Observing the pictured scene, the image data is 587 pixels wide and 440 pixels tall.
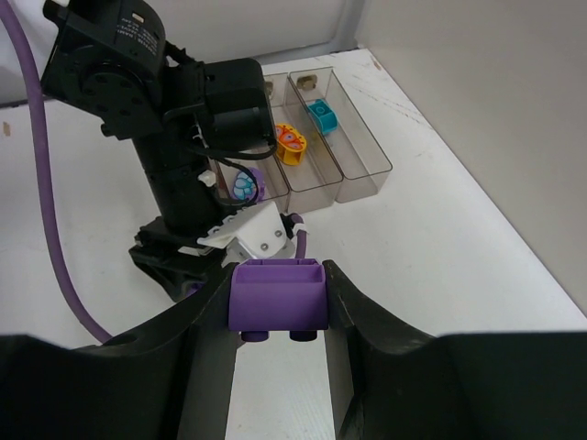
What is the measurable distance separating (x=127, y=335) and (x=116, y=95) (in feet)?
0.65

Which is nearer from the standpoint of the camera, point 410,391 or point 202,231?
point 410,391

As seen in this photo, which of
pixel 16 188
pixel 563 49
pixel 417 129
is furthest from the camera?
pixel 417 129

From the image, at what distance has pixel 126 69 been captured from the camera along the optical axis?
21.8 centimetres

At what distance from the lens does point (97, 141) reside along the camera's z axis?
548 mm

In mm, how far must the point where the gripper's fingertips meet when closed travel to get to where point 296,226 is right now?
156

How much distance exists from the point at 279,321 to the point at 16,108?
65.8 centimetres

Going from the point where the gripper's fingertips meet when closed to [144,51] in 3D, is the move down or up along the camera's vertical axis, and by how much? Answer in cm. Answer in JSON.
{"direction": "up", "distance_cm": 12.6}

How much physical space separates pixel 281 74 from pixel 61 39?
423 millimetres

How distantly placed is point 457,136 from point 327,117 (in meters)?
0.23

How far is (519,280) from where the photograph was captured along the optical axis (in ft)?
1.69

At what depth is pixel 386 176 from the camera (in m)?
0.53

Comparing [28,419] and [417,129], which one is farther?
[417,129]

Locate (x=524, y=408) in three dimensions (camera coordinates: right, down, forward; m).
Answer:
(0.019, 0.015, 0.030)

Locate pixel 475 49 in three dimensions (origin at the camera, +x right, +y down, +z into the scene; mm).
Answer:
(272, -262, 542)

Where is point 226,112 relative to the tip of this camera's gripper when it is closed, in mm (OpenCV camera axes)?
(-46, -101, 118)

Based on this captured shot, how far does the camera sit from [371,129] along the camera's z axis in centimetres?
63.7

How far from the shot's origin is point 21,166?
1.671 feet

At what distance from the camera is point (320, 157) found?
568 millimetres

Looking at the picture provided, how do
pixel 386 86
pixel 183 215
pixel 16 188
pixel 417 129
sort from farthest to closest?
pixel 386 86 > pixel 417 129 > pixel 16 188 > pixel 183 215

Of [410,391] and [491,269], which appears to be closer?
[410,391]

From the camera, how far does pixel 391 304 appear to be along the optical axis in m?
0.47

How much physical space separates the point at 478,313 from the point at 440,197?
189mm

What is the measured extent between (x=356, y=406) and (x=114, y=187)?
1.731 feet

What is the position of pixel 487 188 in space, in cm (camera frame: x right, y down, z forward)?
(31.5, -5.6, 59.0)

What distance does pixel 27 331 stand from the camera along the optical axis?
15.73 inches

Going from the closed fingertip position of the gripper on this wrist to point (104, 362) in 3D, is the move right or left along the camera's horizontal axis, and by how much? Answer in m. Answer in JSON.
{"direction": "left", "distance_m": 0.018}
